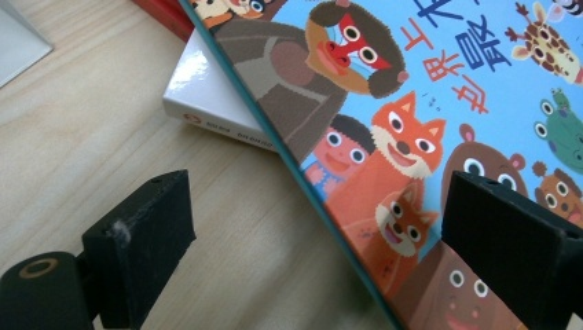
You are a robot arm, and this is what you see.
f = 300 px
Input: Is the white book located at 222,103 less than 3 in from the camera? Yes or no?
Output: no
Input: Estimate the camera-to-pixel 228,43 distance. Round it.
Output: Pixel 228,43 sits about 4 in away.
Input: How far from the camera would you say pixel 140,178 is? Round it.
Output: It's roughly 5 in from the lens.
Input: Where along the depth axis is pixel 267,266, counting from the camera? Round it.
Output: The camera is 5 in from pixel 267,266.
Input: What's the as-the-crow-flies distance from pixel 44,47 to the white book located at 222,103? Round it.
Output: Around 3 in, point to point.
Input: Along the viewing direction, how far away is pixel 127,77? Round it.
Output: I'd estimate 5 in.
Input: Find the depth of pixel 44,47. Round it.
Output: The depth is 5 in.
